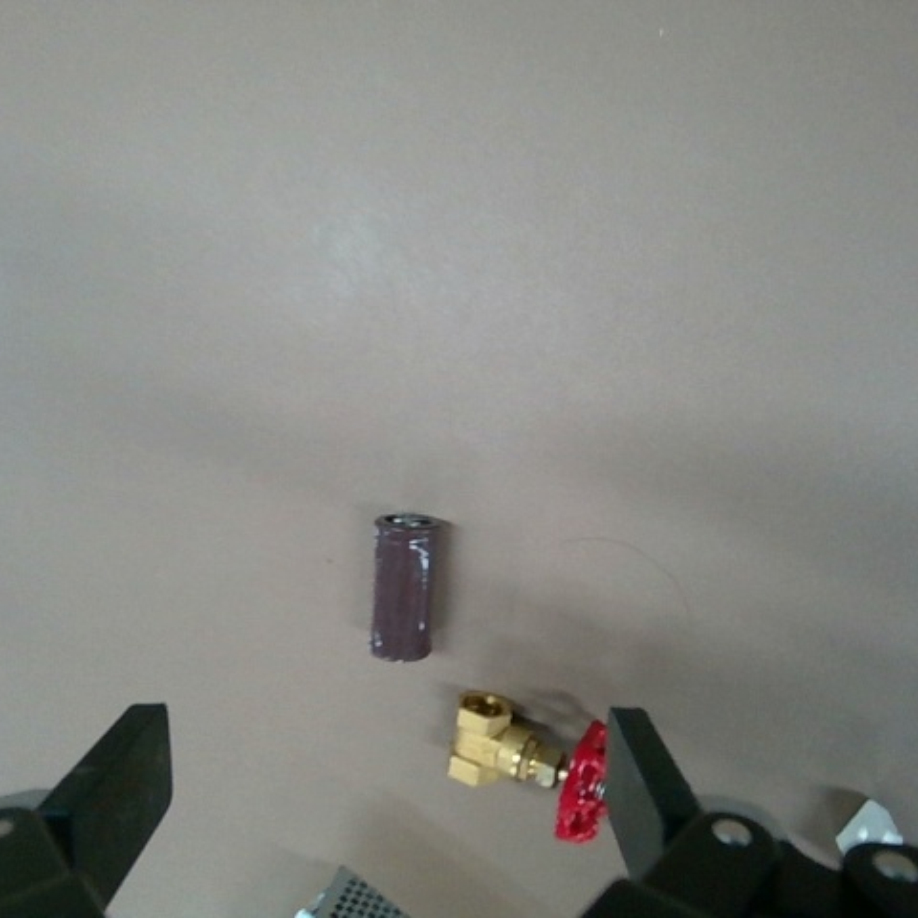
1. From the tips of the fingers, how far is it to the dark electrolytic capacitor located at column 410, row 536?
6.3 inches.
